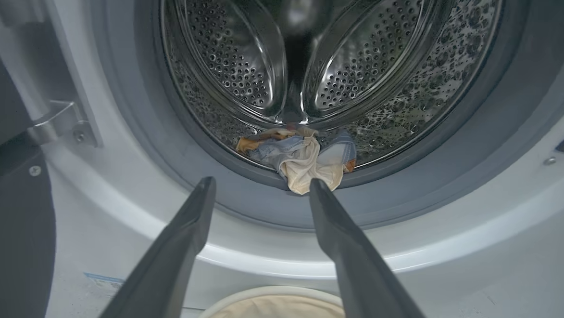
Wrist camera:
Operator: Quick one: pixel (514, 124) or pixel (367, 219), which is farther out from the camera? Answer in a sentence.
Robot: That would be pixel (367, 219).
Operator: Which is the closer of the two, pixel (160, 113) or pixel (416, 198)? Answer in a sentence.
Robot: Pixel (160, 113) is nearer.
Operator: i need the depth for pixel (58, 111)
Tell me briefly.
Robot: Estimated at 160 mm.
Operator: what is distance of pixel (407, 176) to the camera
Tell me briefly.
Robot: Depth: 274 mm.
Operator: Report the depth value at pixel (237, 192). Tell me briefly.
Robot: Close to 271 mm.
Operator: How much is the distance from pixel (416, 198) to pixel (160, 113)? Tell me briefly.
Robot: Looks like 262 mm.
